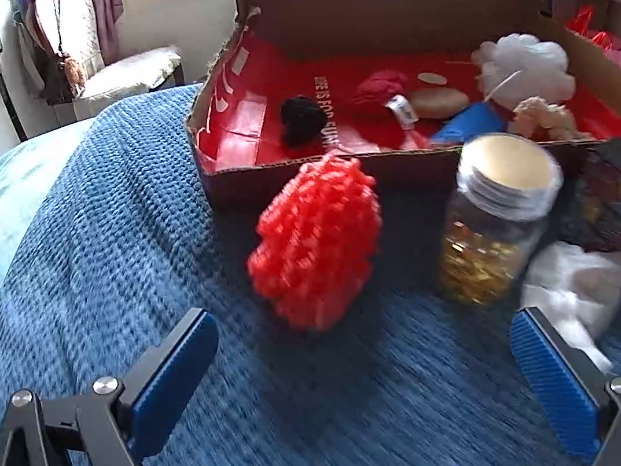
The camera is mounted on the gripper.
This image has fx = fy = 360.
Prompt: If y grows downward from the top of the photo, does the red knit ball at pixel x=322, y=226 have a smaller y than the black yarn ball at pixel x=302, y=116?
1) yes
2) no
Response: 2

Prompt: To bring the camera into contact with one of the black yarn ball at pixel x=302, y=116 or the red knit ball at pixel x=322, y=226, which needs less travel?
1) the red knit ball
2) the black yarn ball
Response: 1

